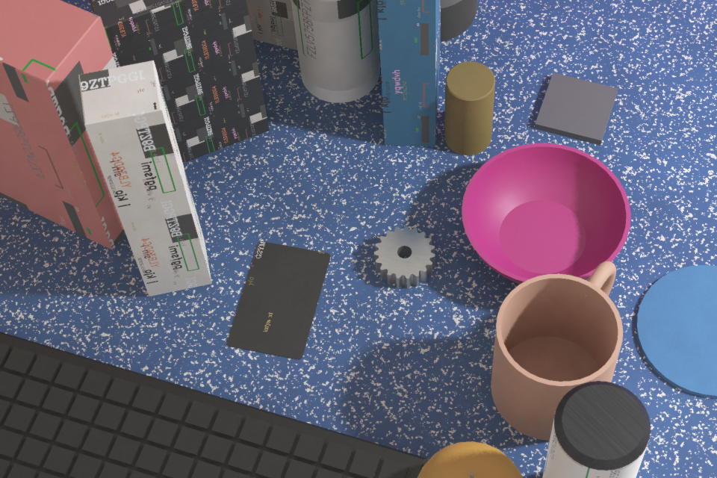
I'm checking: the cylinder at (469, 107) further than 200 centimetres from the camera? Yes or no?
no
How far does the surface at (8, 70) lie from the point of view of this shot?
approximately 81.1 centimetres
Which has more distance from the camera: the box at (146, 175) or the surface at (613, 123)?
the surface at (613, 123)
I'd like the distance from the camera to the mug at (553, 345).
approximately 90.7 centimetres
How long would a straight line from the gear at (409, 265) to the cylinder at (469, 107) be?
approximately 11.9 centimetres
